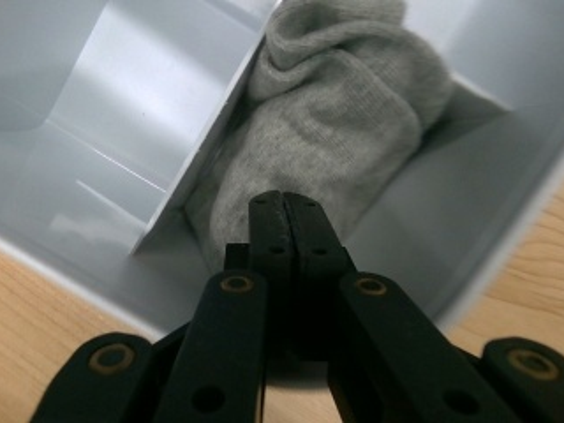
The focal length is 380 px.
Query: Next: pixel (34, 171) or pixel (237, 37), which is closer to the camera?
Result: pixel (34, 171)
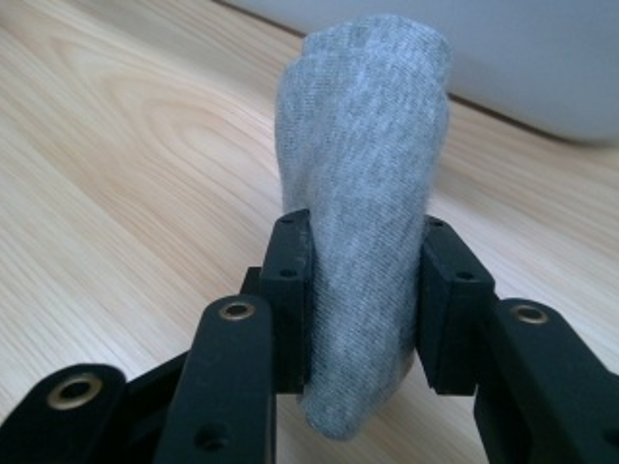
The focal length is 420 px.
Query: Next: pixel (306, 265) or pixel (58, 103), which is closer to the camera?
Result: pixel (306, 265)
